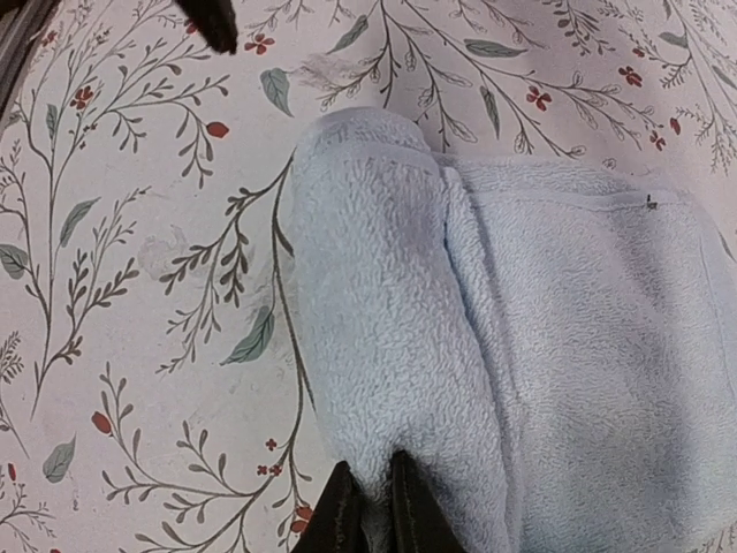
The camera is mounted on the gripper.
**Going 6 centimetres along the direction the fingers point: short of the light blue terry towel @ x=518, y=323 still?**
nope

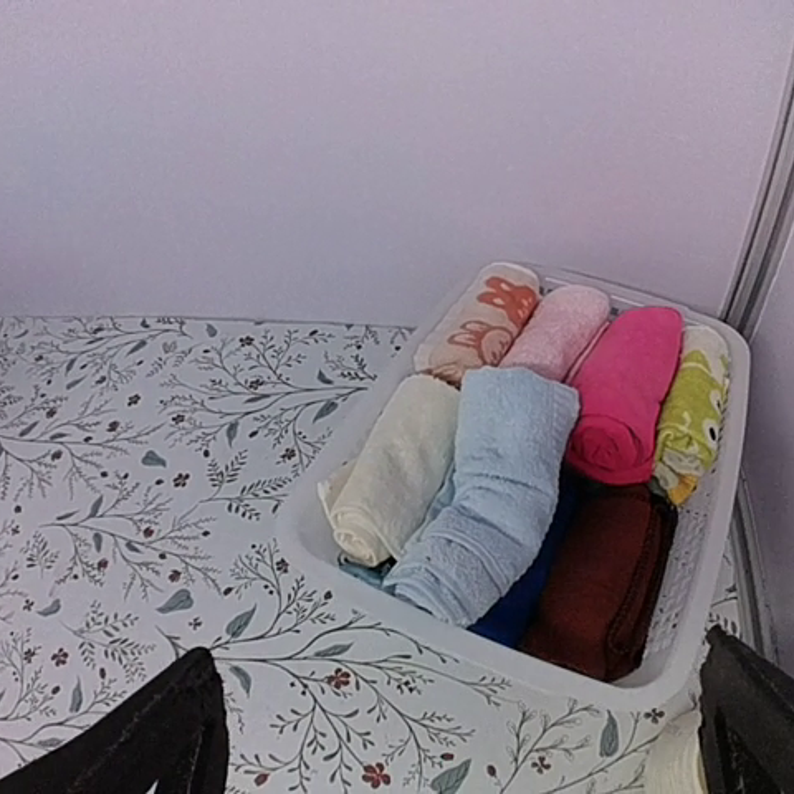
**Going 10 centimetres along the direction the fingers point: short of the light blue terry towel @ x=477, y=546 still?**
yep

